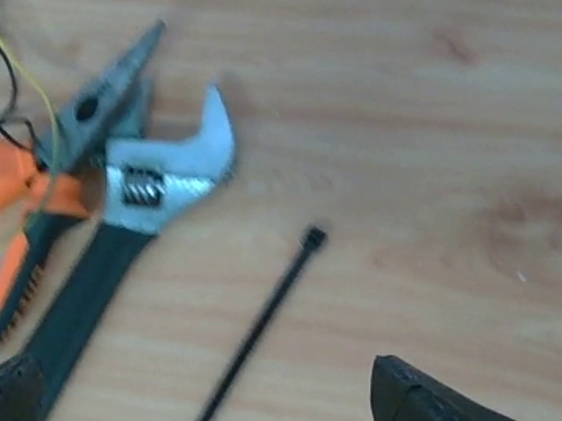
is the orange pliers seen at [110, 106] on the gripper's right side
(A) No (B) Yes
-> A
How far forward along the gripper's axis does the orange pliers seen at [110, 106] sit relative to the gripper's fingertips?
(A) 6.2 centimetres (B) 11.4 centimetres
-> B
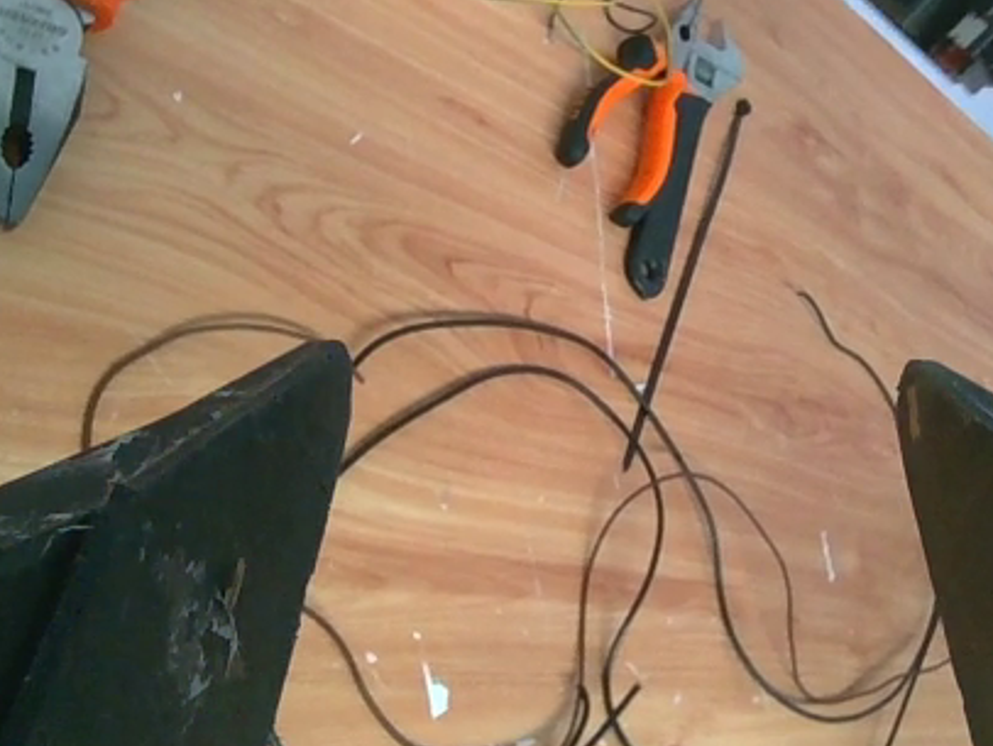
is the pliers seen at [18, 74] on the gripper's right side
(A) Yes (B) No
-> B
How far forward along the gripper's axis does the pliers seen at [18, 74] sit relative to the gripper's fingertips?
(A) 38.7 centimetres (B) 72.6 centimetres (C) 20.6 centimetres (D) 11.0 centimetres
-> D
